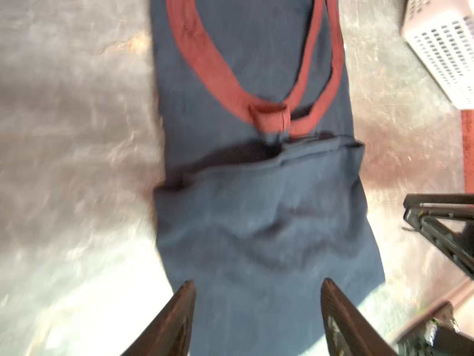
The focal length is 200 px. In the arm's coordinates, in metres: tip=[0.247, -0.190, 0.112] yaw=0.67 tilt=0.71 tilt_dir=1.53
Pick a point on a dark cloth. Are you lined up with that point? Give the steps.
Dark cloth: at (261, 203)
Going straight down, the gripper lands at: (204, 244)
Error right in the picture ≈ 0.050 m
Error up in the picture ≈ 0.031 m
Picture right, in the arm's axes = (cos(yaw), sin(yaw)) = (cos(0.67), sin(0.67)) = (0.784, 0.621)
Picture up, in the arm's axes = (-sin(yaw), cos(yaw)) = (-0.621, 0.784)
Move = error right × picture right + error up × picture up = 0.050 × (0.784, 0.621) + 0.031 × (-0.621, 0.784) = (0.020, 0.055) m
Goal = tip + move = (0.247, -0.190) + (0.020, 0.055) = (0.267, -0.135) m
Distance to move = √(0.020² + 0.055²) = 0.059 m
Lined up (within 0.02 m)? 0.059 ≥ 0.02, so no
